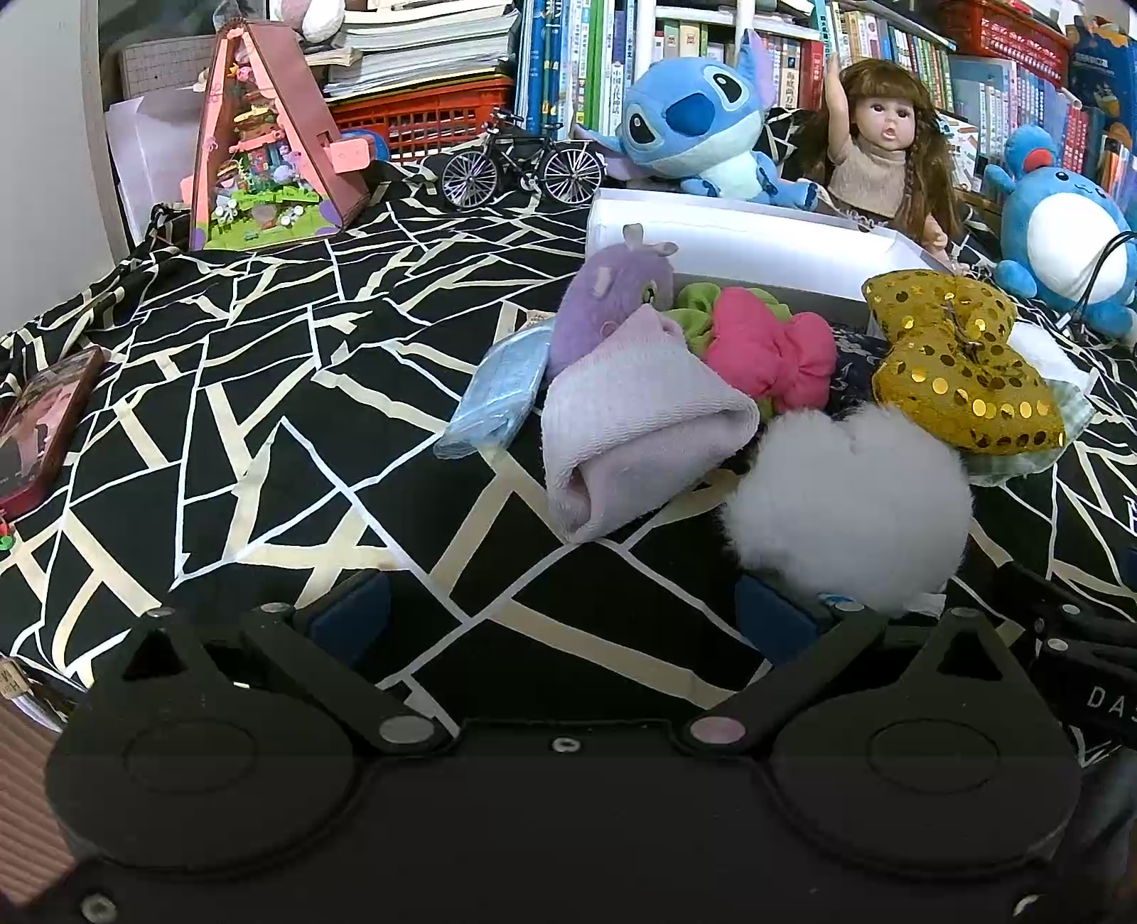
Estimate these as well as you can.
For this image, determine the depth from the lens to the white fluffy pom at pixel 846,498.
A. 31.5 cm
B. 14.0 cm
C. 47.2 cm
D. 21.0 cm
B. 14.0 cm
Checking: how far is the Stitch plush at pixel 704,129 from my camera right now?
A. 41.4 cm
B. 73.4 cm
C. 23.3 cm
A. 41.4 cm
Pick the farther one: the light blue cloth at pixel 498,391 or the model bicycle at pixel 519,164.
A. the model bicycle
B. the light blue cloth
A. the model bicycle
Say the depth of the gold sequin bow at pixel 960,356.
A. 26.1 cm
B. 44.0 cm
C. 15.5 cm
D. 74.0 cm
C. 15.5 cm
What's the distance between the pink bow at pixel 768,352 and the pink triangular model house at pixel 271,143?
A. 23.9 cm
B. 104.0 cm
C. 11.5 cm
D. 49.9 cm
D. 49.9 cm
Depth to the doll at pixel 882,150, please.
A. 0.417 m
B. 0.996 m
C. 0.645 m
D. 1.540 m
A. 0.417 m
